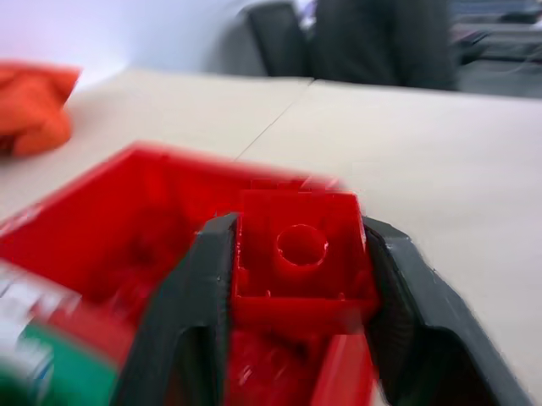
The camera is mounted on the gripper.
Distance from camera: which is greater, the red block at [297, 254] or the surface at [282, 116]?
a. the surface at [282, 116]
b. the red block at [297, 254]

a. the surface at [282, 116]

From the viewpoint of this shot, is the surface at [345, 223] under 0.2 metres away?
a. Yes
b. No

a. Yes

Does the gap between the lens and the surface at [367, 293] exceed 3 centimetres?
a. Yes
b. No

a. Yes

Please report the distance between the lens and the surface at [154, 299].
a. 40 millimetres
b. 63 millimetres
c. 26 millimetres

b. 63 millimetres

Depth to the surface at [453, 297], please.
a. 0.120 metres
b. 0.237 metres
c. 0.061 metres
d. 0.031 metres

c. 0.061 metres

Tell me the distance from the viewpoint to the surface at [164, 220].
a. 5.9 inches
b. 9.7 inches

b. 9.7 inches

